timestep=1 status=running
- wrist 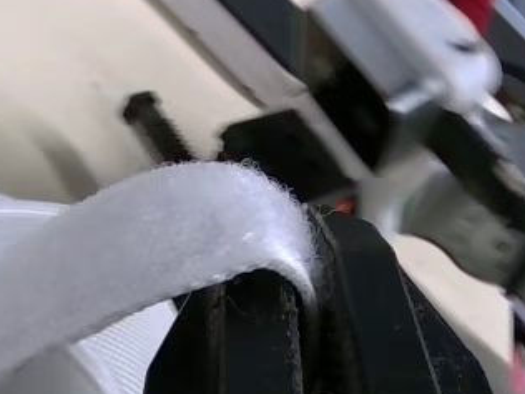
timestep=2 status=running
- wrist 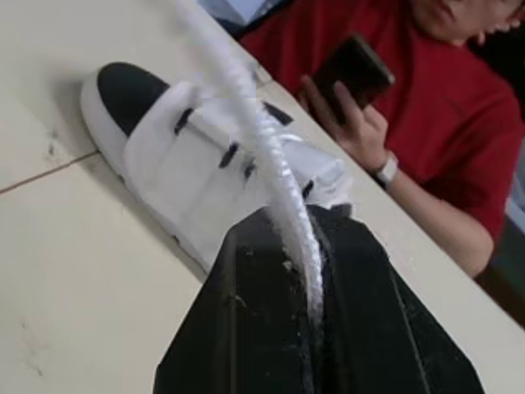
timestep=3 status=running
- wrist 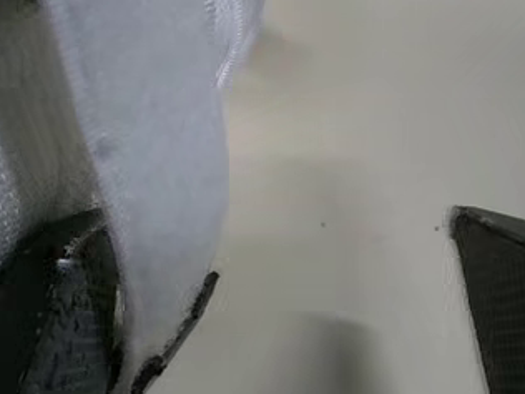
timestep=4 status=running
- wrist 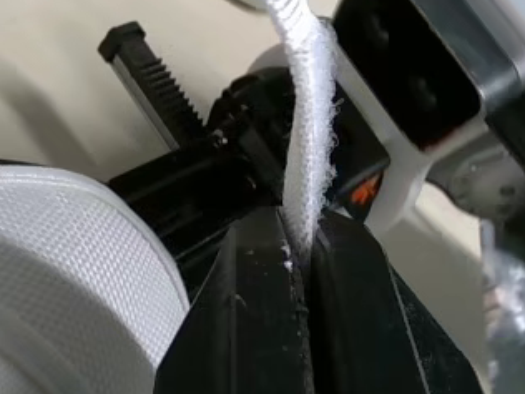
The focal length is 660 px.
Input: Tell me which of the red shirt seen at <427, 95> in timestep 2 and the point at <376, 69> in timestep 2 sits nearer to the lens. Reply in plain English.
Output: Looks like the point at <376, 69> in timestep 2.
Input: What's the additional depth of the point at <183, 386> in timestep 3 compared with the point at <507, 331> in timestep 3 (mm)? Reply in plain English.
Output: The point at <183, 386> in timestep 3 sits 23 mm further back.
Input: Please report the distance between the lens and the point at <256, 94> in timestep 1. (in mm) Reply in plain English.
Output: I'd estimate 349 mm.
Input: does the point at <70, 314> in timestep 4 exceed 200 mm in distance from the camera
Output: no
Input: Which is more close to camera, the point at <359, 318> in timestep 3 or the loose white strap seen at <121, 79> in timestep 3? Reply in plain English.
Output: The nearer one is the loose white strap seen at <121, 79> in timestep 3.
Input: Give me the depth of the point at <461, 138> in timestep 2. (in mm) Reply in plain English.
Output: It's roughly 958 mm from the lens.
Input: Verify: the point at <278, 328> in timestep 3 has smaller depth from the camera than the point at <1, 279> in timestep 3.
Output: no
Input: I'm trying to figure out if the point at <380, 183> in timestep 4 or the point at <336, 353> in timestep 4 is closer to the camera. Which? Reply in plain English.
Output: Should be the point at <336, 353> in timestep 4.
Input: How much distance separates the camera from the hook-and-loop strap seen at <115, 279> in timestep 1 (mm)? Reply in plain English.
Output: It's roughly 67 mm from the lens.
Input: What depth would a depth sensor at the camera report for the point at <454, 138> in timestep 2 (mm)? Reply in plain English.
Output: It's about 958 mm away.
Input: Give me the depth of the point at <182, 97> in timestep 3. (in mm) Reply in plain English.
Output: Estimated at 72 mm.
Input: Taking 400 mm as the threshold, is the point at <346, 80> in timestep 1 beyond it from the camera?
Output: no
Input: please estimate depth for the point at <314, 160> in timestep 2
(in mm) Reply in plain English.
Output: It's 309 mm away.
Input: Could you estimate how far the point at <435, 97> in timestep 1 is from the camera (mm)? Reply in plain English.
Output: Its depth is about 163 mm.
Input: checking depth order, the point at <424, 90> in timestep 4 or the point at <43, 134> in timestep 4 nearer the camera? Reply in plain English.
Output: the point at <424, 90> in timestep 4
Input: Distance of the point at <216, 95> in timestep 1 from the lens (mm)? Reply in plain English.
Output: Estimated at 341 mm.
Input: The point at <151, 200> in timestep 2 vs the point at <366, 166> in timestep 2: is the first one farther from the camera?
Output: no
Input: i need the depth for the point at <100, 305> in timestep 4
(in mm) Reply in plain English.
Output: That's 108 mm.
